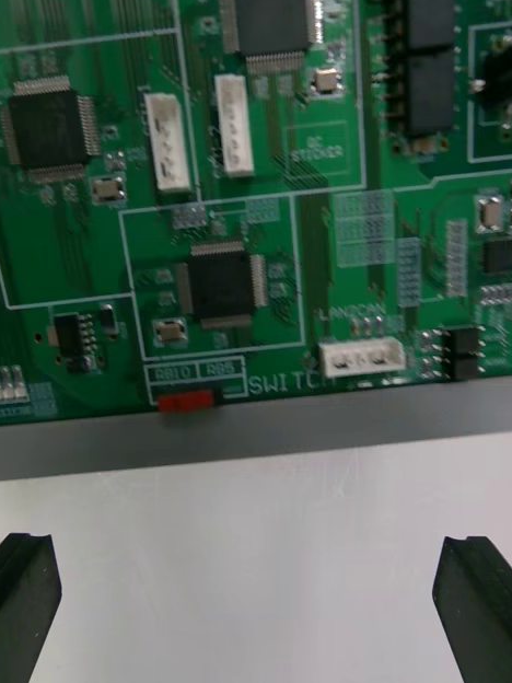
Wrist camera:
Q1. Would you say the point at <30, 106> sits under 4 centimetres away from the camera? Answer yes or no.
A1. No

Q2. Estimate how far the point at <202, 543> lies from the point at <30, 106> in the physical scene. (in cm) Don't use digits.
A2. Twenty-two centimetres

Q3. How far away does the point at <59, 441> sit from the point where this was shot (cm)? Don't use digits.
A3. Seven centimetres

